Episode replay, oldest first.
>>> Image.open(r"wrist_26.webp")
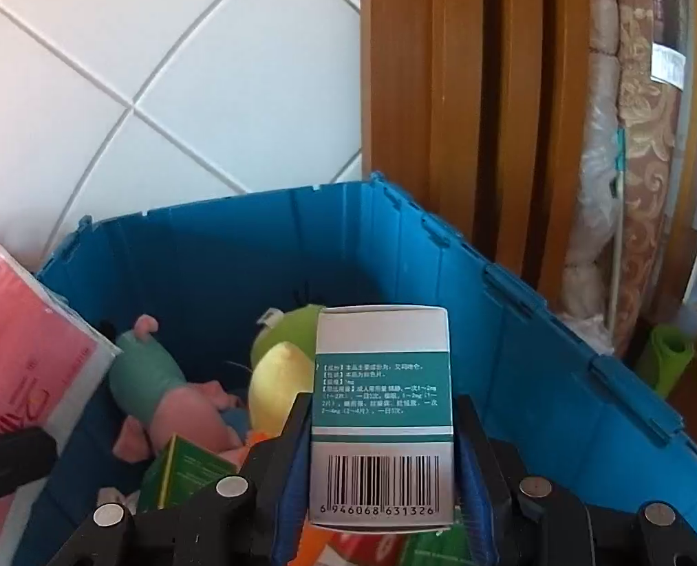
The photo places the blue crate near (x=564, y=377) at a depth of twenty-one centimetres.
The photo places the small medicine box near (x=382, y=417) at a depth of ten centimetres.
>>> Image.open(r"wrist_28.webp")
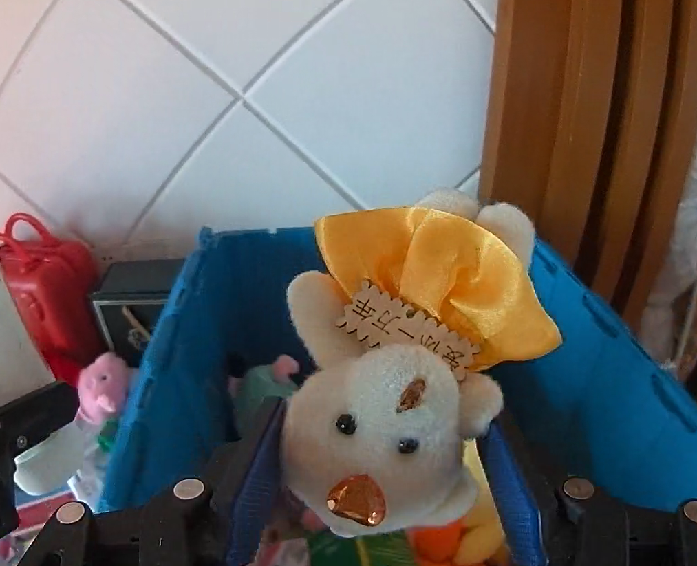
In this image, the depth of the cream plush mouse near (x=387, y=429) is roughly nine centimetres.
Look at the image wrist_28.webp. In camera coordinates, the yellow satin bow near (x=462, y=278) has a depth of twelve centimetres.
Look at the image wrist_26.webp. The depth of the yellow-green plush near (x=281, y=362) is twenty-nine centimetres.
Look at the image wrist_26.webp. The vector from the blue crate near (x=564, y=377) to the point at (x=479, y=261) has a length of twelve centimetres.
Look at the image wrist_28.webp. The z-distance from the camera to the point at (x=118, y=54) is fifty-eight centimetres.
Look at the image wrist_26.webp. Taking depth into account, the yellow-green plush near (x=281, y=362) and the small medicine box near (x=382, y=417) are twenty centimetres apart.
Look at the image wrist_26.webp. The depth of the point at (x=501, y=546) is six centimetres.
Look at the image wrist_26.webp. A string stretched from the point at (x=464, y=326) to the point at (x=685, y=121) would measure one hundred five centimetres.
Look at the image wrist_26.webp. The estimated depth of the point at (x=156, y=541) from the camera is six centimetres.
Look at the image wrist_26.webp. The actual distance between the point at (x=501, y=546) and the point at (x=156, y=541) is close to six centimetres.
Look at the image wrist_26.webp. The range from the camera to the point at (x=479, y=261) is thirty centimetres.
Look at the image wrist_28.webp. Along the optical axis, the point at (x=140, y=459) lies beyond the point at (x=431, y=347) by eleven centimetres.
